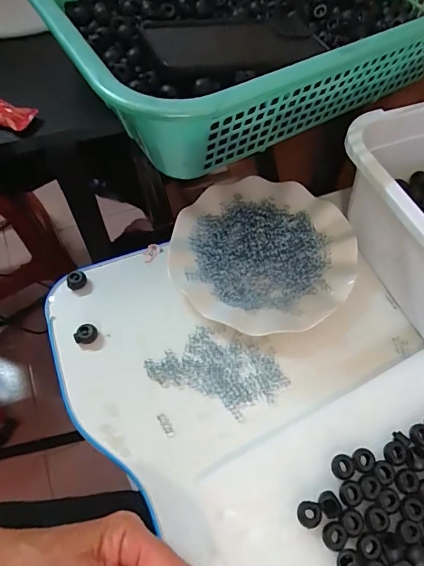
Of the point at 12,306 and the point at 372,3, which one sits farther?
the point at 12,306

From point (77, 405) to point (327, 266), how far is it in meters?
0.261

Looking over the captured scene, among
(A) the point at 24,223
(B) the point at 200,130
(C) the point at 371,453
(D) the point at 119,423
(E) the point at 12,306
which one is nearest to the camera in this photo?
(B) the point at 200,130

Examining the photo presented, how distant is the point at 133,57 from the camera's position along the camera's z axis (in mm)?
356

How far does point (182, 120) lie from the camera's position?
268 millimetres

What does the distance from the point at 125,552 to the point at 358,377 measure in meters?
0.225

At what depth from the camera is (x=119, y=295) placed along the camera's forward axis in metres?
0.422

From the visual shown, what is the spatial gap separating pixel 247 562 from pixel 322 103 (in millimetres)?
366

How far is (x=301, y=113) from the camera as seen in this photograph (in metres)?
0.357

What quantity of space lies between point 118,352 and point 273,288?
156 mm

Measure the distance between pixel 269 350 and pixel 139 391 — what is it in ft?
0.390

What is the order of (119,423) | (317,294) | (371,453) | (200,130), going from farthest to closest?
(317,294) → (119,423) → (371,453) → (200,130)

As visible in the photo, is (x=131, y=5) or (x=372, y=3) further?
(x=372, y=3)

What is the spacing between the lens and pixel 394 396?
35.4 cm

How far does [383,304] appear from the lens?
40.6cm

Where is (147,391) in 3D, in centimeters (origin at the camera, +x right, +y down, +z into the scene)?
(-5.3, 9.2, 37.4)

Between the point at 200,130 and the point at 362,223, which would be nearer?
the point at 200,130

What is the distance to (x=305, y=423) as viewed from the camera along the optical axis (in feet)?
1.148

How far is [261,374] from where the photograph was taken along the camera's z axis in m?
0.377

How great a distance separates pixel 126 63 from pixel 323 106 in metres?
0.174

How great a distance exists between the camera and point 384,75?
37.6 centimetres

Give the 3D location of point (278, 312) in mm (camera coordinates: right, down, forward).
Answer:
(63, 27, 394)

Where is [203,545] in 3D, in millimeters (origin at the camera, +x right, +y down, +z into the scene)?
(-5, 189, 316)
